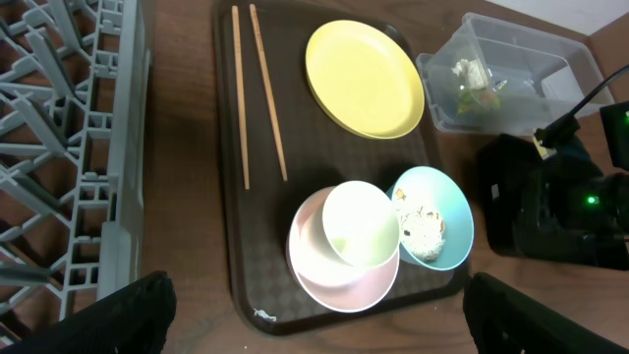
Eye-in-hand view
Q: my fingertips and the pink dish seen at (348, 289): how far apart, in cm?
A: 23.5
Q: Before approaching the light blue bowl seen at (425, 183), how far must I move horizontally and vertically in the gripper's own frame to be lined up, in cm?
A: right 13.8; down 11.4
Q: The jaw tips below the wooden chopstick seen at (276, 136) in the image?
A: yes
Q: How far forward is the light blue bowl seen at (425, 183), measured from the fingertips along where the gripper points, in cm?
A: 29.3
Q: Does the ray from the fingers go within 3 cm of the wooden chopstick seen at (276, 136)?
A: no
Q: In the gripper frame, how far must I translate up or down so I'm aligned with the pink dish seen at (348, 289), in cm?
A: down 16.6
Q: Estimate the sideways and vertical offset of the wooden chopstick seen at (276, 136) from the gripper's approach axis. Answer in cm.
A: left 4.6; down 4.6
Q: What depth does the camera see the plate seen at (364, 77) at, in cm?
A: 45.1
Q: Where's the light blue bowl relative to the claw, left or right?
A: right
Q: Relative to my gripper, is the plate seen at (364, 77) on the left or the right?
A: right
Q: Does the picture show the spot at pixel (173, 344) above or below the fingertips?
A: below
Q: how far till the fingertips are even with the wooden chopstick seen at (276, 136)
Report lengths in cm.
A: 27.8
